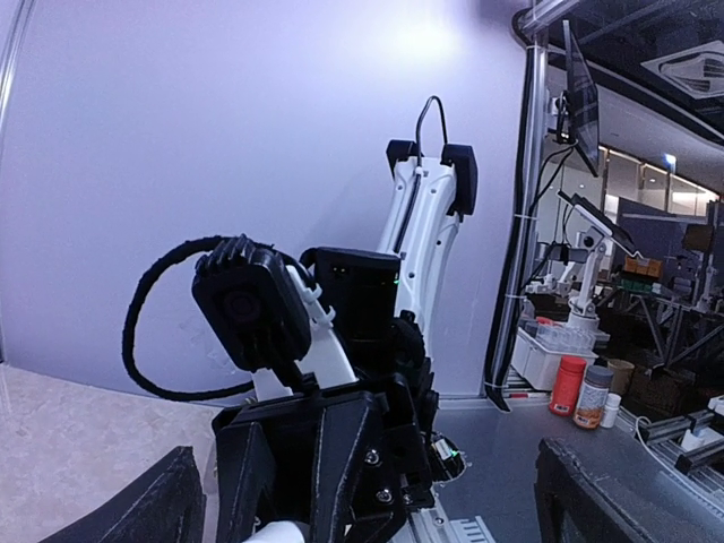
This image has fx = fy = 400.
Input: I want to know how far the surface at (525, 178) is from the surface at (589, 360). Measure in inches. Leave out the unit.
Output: 15.7
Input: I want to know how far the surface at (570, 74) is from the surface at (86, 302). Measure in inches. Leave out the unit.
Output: 35.7
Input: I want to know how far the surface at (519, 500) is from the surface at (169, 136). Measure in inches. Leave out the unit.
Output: 29.4
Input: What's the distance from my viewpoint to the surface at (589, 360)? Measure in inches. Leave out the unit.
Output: 28.6
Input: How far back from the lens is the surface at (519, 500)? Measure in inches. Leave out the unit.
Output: 16.5
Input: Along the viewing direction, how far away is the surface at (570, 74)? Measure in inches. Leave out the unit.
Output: 20.2
